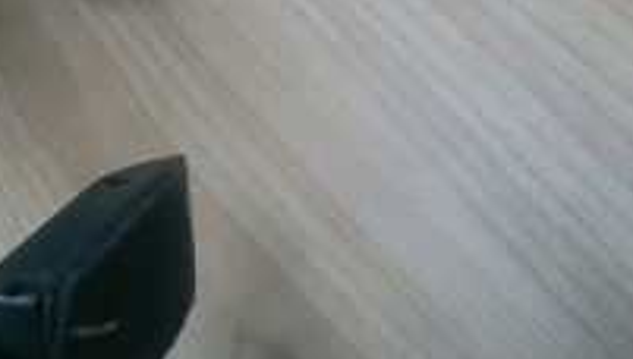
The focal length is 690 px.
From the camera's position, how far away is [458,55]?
0.145 m

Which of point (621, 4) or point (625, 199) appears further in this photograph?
point (621, 4)

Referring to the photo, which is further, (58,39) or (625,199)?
(58,39)

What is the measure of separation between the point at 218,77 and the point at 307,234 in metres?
0.046

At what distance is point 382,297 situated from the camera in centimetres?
11.9

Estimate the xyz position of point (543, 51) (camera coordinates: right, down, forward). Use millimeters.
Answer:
(49, -27, 142)

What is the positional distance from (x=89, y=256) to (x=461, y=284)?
0.226 feet

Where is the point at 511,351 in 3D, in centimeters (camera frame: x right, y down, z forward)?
(3.2, 2.8, 10.9)

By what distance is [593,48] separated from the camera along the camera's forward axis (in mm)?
140

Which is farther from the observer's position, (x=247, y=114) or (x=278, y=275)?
(x=247, y=114)

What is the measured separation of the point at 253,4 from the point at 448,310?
89 mm

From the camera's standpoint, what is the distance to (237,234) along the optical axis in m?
0.131

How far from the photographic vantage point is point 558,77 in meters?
0.138

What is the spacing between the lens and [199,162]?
0.141 m

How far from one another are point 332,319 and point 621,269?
51mm

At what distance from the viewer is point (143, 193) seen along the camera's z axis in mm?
78

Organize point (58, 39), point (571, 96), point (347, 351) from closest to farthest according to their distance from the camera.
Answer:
point (347, 351)
point (571, 96)
point (58, 39)

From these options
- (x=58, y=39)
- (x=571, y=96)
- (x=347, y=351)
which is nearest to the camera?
(x=347, y=351)

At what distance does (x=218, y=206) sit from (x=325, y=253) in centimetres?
2.4

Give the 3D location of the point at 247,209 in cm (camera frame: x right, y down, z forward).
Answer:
(-1.3, 0.6, 13.3)

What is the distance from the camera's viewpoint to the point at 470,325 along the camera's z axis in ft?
0.371

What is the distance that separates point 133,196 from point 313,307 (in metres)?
0.051

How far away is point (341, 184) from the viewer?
13.3 centimetres
